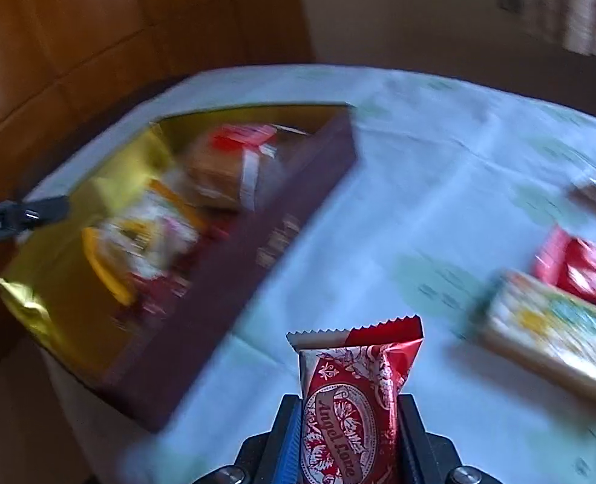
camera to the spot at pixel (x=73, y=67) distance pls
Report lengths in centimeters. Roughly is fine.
The depth is 101 cm.
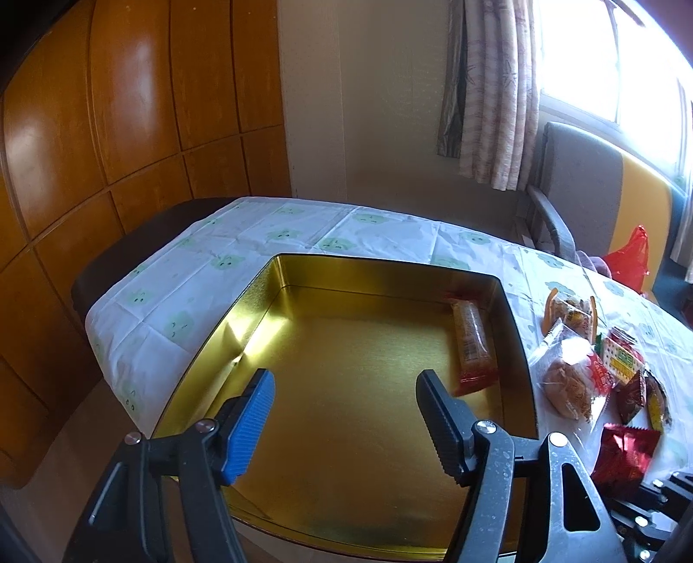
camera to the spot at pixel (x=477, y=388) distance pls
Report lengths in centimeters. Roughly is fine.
The depth is 23 cm.
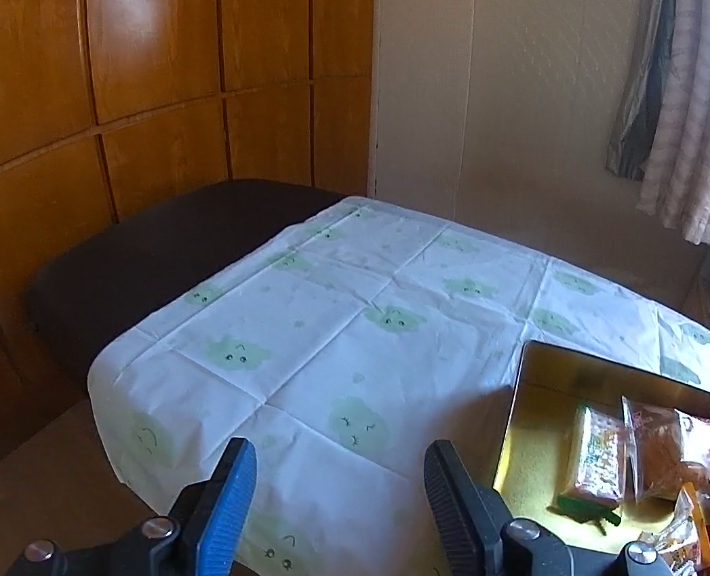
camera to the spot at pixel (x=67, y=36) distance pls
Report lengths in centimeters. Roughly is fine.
The depth is 61 cm.
